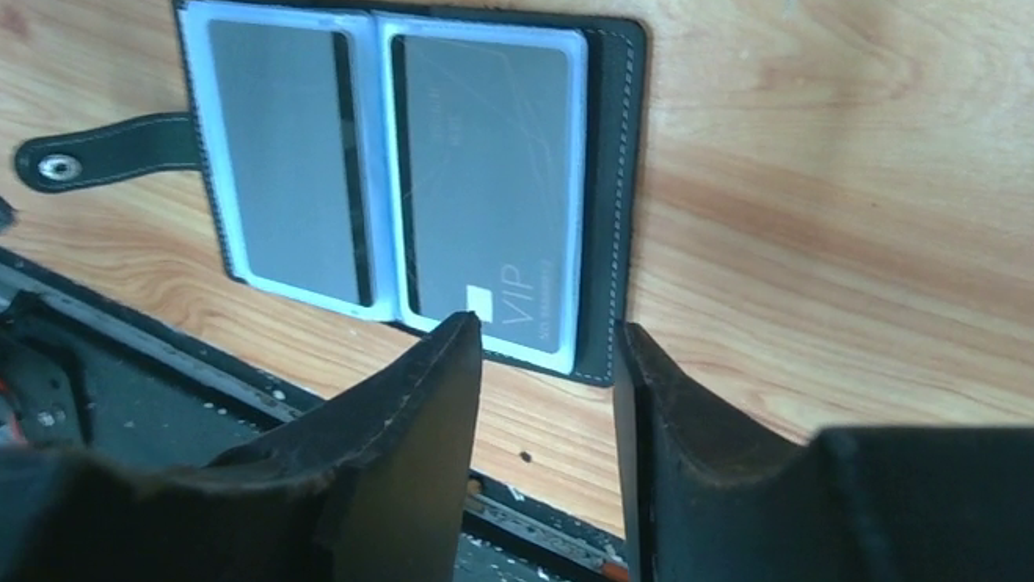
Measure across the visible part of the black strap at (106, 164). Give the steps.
Actual size ≈ 1.9 cm
Edges: (100, 127), (110, 185)
Apparent size = √((110 - 100)² + (185 - 127)²) = 59 px
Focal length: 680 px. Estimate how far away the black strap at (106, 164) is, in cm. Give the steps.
Depth = focal length × actual size / apparent size = 680 × 1.9 / 59 = 21.9 cm
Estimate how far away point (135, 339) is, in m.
0.32
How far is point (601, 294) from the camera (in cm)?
18.5
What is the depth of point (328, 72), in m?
0.19
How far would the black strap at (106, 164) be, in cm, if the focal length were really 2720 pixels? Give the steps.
Depth = focal length × actual size / apparent size = 2720 × 1.9 / 59 = 87.6 cm
